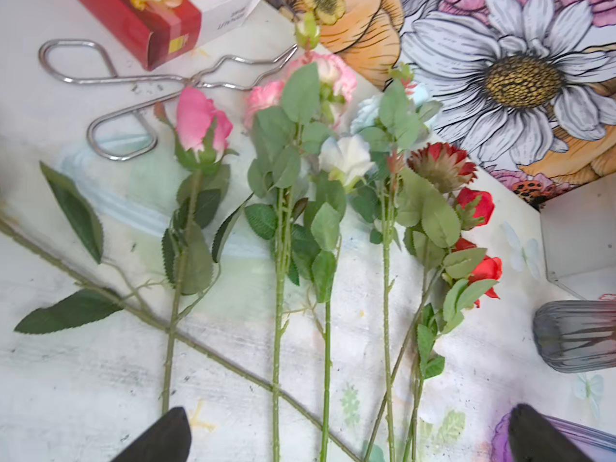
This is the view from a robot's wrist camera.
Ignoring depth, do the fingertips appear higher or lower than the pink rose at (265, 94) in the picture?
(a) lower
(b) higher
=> a
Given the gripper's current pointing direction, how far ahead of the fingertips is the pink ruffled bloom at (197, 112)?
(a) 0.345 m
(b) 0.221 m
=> b
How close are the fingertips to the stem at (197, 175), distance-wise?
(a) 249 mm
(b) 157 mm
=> a
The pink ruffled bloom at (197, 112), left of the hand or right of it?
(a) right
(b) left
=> b
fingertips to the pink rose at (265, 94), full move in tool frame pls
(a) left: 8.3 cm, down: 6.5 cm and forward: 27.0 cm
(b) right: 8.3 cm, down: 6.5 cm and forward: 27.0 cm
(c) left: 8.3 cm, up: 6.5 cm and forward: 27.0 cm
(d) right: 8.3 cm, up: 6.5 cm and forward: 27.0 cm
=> c
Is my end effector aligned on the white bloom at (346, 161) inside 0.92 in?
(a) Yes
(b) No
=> a
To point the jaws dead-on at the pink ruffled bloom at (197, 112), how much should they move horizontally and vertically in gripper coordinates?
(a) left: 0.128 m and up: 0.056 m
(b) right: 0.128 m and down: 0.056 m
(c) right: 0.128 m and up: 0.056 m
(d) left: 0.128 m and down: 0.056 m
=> a
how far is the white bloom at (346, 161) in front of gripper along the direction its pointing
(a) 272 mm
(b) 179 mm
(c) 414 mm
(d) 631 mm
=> a
